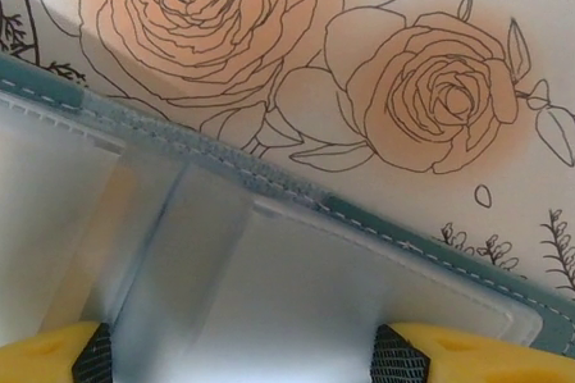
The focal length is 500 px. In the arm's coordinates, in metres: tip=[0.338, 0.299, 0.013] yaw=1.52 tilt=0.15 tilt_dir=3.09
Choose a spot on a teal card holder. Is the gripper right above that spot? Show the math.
Teal card holder: pixel (423, 274)
Going straight down, the gripper lands at: (250, 342)
Error right in the picture ≈ 0.029 m
Error up in the picture ≈ 0.017 m
Picture right, in the arm's axes = (cos(yaw), sin(yaw)) = (cos(1.52), sin(1.52)) = (0.051, 0.999)
Picture up, in the arm's axes = (-sin(yaw), cos(yaw)) = (-0.999, 0.051)
Move = error right × picture right + error up × picture up = 0.029 × (0.051, 0.999) + 0.017 × (-0.999, 0.051) = (-0.016, 0.030) m
New position = tip + move = (0.338, 0.299) + (-0.016, 0.030) = (0.322, 0.329) m
Distance to move = √((-0.016)² + 0.030²) = 0.034 m
Lined up (within 0.02 m)? 0.034 ≥ 0.02, so no
